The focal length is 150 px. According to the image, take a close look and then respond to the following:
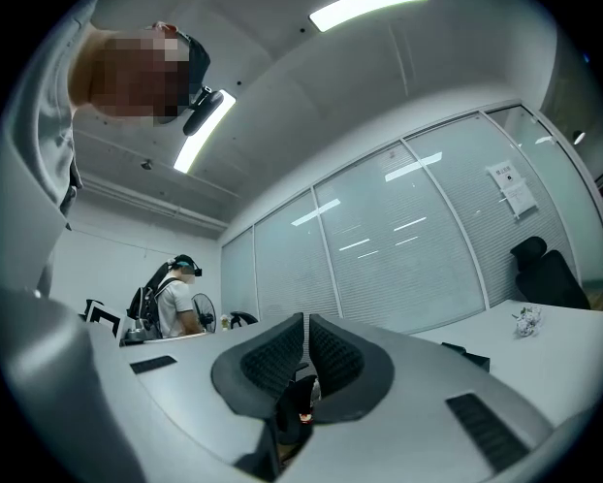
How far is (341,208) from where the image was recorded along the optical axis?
4.713 ft

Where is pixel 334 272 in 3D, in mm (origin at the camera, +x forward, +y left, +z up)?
(1324, -310, -285)

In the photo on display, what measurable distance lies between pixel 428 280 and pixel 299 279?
1.189 meters

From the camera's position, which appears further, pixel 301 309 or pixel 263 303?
pixel 263 303

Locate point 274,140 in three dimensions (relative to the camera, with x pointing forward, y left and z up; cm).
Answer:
(231.5, 49.0, 183.3)

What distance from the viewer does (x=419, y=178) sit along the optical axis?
102.4 centimetres

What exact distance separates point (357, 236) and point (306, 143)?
1721 mm

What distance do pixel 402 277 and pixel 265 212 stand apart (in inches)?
76.36

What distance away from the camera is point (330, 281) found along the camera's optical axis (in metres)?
1.328

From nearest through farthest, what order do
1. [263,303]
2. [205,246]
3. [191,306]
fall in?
[191,306], [263,303], [205,246]

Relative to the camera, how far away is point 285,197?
1992 mm

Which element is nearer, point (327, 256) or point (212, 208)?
point (327, 256)

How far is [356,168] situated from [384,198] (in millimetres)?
501

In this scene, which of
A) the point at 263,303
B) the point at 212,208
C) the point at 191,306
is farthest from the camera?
the point at 212,208

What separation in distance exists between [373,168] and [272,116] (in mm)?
1902

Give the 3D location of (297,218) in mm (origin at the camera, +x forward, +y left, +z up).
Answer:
(1766, 54, 278)

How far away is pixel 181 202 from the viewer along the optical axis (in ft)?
8.772

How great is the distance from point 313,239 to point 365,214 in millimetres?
587

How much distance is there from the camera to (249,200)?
2.580m

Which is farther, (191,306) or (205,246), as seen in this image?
(205,246)

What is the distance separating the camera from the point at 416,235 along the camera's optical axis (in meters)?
0.975

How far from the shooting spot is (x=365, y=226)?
1.248 metres

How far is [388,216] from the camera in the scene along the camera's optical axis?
114.2 cm
